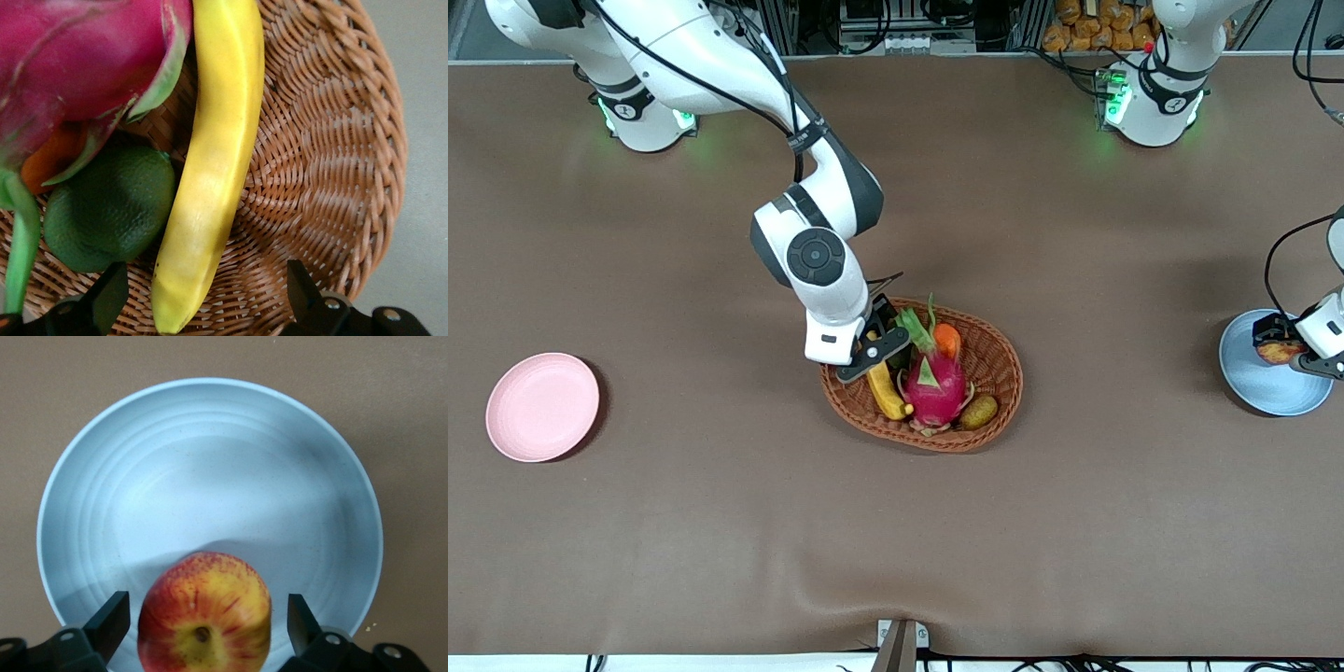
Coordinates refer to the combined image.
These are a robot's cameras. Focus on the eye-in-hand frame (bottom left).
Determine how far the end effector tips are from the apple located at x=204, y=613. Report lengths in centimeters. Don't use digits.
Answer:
Four centimetres.
